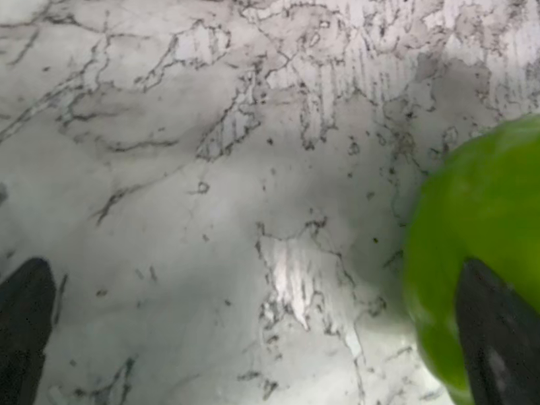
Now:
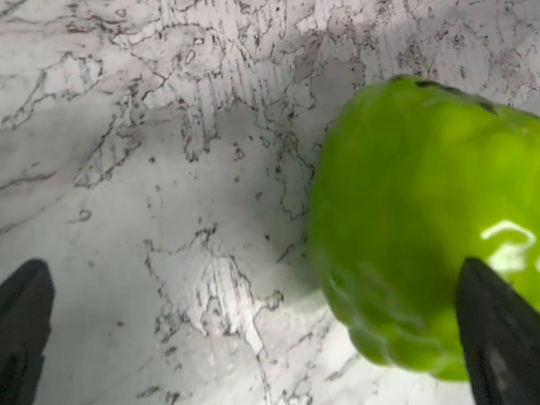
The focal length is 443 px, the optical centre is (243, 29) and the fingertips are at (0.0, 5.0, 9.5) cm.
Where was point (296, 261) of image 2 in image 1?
[401, 270]
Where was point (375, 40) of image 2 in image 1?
[504, 46]
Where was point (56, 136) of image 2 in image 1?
[182, 104]
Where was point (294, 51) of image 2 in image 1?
[418, 47]
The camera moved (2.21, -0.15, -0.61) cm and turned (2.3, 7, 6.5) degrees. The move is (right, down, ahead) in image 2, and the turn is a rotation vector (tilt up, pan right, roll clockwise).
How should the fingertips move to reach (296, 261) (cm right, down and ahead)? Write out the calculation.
In image 1: (401, 270)
Lens distortion: small
Without the rotation = (401, 270) rotated by (-2.3, -7, -6.5) degrees = (371, 267)
Parallax in x = 371 - 296 = 75 px
Pixels from centre = 371 - 243 = 128 px
Depth = (focal length * move right - pixels from centre * move ahead) / parallax = (443 * 2.21 - 128 * (-0.61)) / 75 = (979.03 - (-78.08)) / 75 = 1057.11 / 75 = 14.1 cm
Right of the camera: about 1.7 cm
Down from the camera: about 6.9 cm
Offset = (right, down, depth) - fingertips = (1.7, 6.9, 14.1) - (0.0, 5.0, 9.5) = (1.7, 1.9, 4.6) cm
Between the fingers? no
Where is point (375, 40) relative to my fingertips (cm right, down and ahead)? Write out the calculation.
In image 1: (504, 46)
Lens distortion: small
Without the rotation = (504, 46) rotated by (-2.3, -7, -6.5) degrees = (437, 37)
Parallax in x = 437 - 375 = 62 px
Pixels from centre = 437 - 243 = 194 px
Depth = (focal length * move right - pixels from centre * move ahead) / parallax = (443 * 2.21 - 194 * (-0.61)) / 62 = (979.03 - (-118.34)) / 62 = 1097.37 / 62 = 17.7 cm
Right of the camera = (x - centre x) * depth / focal length = (375 - 243) * 17.7 / 443 = 5.3 cm
Down from the camera = (y - centre y) * depth / focal length = (40 - 29) * 17.7 / 443 = 0.4 cm
Offset = (right, down, depth) - fingertips = (5.3, 0.4, 17.7) - (0.0, 5.0, 9.5) = (5.3, -4.6, 8.2) cm
Between the fingers? no
